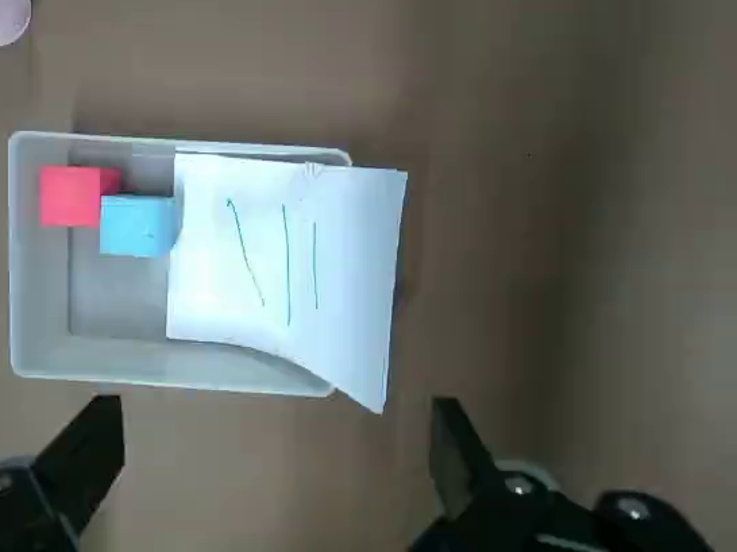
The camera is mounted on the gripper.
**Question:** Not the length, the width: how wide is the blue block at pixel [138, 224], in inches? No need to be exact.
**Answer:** Around 3 inches, I'd say.

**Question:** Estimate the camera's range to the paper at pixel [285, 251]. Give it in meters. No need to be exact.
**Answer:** Estimated at 0.60 meters.

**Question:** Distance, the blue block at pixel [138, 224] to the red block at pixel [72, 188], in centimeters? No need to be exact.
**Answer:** Roughly 8 centimeters in a straight line.

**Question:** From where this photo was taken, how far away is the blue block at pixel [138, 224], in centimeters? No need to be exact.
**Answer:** Estimated at 54 centimeters.

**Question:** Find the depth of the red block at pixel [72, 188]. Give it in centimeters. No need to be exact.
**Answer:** Somewhere near 53 centimeters.

